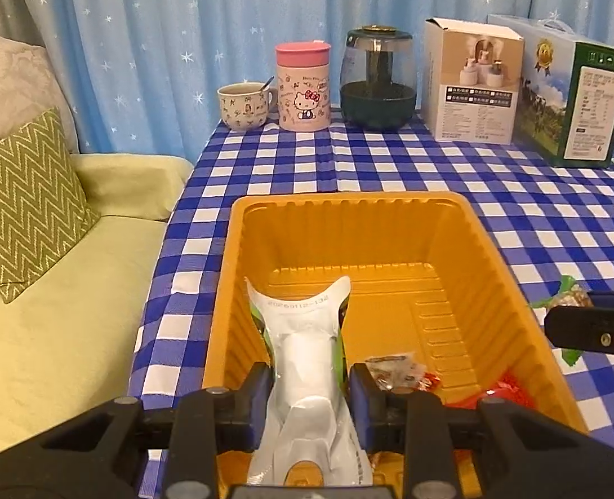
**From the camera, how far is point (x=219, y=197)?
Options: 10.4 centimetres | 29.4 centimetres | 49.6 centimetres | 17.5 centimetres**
49.6 centimetres

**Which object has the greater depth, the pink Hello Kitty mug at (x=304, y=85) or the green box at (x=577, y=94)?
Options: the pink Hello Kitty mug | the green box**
the pink Hello Kitty mug

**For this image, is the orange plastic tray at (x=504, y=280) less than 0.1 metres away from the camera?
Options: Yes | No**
No

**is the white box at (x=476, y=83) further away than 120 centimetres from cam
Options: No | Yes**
No

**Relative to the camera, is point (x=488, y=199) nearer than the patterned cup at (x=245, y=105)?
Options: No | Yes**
Yes

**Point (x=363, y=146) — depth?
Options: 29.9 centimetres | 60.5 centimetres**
60.5 centimetres

